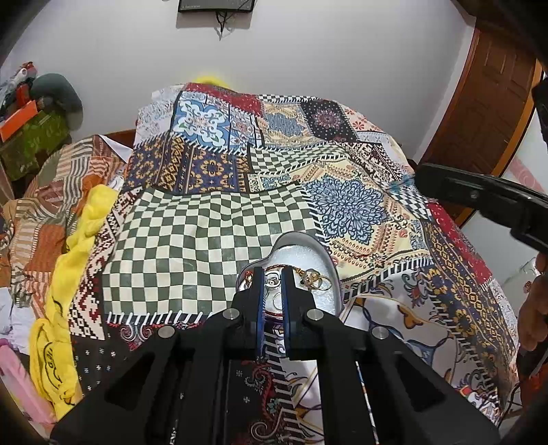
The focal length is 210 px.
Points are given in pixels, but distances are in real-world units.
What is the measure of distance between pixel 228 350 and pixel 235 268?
0.16 metres

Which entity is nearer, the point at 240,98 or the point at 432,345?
the point at 432,345

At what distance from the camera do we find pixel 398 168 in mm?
529

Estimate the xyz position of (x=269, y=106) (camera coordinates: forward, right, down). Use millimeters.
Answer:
(609, -17, -369)

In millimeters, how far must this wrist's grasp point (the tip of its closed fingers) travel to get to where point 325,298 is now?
81

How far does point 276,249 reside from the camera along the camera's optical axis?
8.51 inches

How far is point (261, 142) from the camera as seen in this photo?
1.504 feet

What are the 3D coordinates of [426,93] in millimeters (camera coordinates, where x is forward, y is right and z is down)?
(1260, 1359, -1139)

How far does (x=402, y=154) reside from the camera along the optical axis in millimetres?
606

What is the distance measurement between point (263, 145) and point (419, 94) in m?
1.79

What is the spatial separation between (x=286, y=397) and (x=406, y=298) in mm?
153

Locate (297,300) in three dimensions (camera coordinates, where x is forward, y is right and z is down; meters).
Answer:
(0.091, 0.010, 0.036)

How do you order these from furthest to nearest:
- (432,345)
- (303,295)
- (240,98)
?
(240,98)
(432,345)
(303,295)

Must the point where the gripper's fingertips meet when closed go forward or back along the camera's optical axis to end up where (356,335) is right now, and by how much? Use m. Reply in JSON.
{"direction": "back", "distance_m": 0.062}

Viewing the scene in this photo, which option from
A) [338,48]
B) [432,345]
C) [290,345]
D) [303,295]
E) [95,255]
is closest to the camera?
[290,345]

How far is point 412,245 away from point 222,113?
0.46m

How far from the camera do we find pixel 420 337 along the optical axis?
0.491 ft

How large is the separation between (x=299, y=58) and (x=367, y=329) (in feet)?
4.52

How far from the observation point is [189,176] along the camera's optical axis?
1.075 feet

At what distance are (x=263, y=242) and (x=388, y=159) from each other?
1.722 ft

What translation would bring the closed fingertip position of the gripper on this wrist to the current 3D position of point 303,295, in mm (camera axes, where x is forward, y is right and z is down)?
(-36, 14, 1)

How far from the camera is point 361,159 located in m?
0.43

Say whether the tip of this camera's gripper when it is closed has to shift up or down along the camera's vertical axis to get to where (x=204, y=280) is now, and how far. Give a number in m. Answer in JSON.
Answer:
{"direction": "down", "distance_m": 0.026}

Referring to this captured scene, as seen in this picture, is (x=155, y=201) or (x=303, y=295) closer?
(x=303, y=295)

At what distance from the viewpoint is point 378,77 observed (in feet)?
3.77

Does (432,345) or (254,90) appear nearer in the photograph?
(432,345)

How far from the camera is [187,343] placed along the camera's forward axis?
6.5 centimetres
